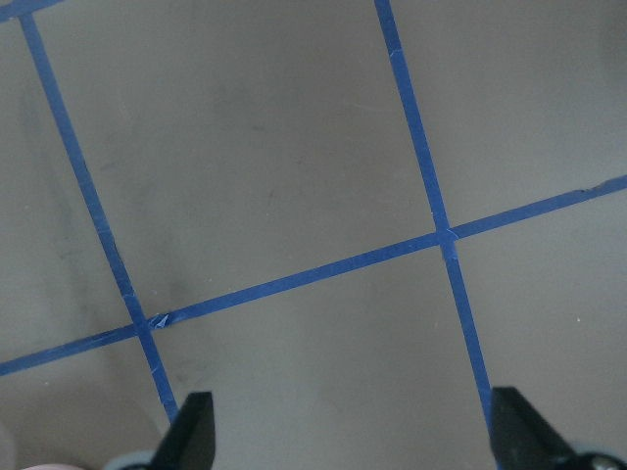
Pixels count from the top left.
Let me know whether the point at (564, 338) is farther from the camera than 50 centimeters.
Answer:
no
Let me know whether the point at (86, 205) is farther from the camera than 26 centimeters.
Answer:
yes
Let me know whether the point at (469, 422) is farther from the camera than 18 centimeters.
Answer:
yes
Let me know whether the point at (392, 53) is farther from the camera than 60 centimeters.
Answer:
no
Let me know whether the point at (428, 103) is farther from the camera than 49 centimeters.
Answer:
no
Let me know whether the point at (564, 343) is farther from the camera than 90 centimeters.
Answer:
no
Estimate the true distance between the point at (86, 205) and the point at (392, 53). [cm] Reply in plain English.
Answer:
A string stretched from the point at (86, 205) to the point at (392, 53) would measure 24.2 centimeters.
